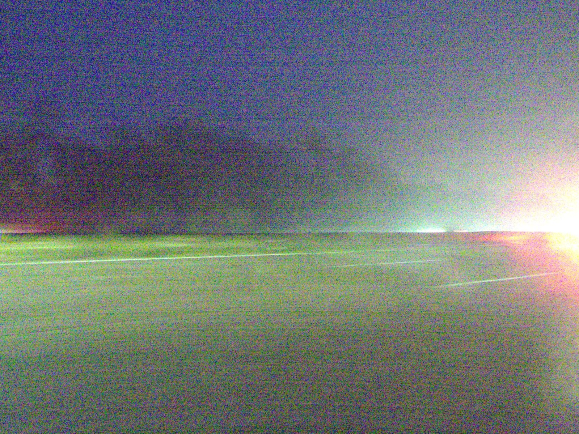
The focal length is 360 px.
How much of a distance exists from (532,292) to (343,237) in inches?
430

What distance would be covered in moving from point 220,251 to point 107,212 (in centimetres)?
2871

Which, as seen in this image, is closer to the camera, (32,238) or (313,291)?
(313,291)

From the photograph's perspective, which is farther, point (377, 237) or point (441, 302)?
point (377, 237)

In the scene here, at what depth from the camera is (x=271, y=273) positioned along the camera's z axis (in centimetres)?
940

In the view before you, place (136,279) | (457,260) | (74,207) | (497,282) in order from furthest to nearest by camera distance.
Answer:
(74,207), (457,260), (497,282), (136,279)

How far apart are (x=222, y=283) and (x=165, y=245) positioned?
6404 mm

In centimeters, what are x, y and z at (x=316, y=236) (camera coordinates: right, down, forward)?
(130, 92, 1761)

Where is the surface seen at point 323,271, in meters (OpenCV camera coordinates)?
(0.93, 1.46, 10.03)

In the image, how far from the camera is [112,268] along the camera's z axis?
377 inches

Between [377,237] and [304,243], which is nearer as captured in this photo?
[304,243]

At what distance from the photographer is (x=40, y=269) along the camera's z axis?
29.1 feet

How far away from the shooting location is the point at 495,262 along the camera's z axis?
43.4 feet

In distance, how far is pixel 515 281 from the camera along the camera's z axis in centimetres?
931

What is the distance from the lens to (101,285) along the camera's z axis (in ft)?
23.5

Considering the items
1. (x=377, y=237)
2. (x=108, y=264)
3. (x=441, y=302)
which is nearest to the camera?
(x=441, y=302)

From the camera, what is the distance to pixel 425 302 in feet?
22.3

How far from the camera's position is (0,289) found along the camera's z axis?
6591mm

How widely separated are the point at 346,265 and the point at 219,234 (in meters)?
5.91

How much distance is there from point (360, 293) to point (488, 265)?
23.9 ft

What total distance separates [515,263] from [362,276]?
729cm

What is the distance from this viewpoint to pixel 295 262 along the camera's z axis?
11775 mm

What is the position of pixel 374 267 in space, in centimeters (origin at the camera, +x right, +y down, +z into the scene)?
(263, 151, 1121)
